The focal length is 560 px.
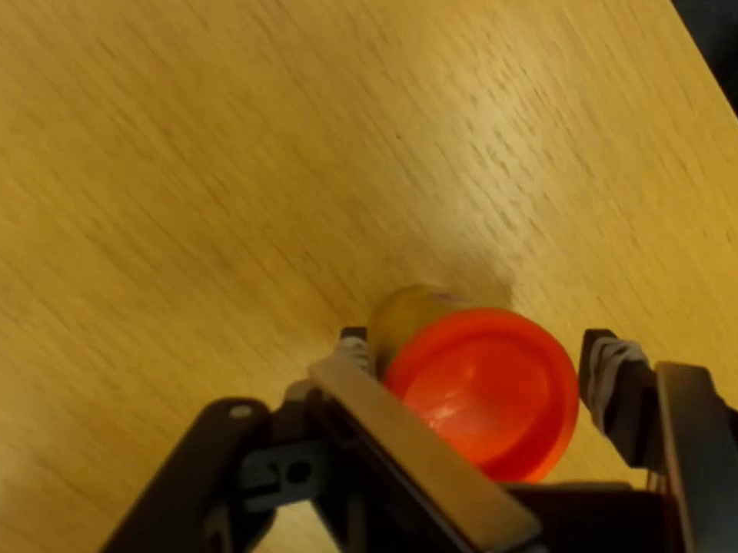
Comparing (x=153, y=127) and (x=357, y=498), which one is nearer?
(x=357, y=498)

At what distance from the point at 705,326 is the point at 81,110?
8.54 inches

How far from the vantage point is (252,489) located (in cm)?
9.2

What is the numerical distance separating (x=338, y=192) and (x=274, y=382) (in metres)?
0.063

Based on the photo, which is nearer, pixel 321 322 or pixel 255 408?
pixel 255 408

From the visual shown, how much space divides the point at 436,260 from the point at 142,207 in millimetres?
89

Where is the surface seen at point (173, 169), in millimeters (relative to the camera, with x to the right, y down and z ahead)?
(-55, -30, 159)

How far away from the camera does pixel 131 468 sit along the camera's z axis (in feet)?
0.582

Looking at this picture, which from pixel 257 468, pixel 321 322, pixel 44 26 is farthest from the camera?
pixel 321 322

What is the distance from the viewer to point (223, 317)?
0.172m

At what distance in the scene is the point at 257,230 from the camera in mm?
168

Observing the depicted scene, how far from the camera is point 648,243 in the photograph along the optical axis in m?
0.194

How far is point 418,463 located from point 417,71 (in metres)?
0.118

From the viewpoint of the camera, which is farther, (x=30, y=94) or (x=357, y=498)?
(x=30, y=94)

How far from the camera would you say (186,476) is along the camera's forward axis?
0.294ft

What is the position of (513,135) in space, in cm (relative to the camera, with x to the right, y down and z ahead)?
(4.5, -4.4, 17.6)

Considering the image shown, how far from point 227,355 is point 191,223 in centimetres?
4.2

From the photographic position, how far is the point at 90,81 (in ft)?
0.492

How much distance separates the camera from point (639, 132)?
18.4 cm

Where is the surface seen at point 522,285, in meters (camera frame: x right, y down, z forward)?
(0.051, 0.003, 0.189)

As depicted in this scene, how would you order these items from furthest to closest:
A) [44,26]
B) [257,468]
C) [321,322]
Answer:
1. [321,322]
2. [44,26]
3. [257,468]

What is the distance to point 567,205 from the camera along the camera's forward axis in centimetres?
18.5

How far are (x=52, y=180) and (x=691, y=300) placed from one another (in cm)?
21.1
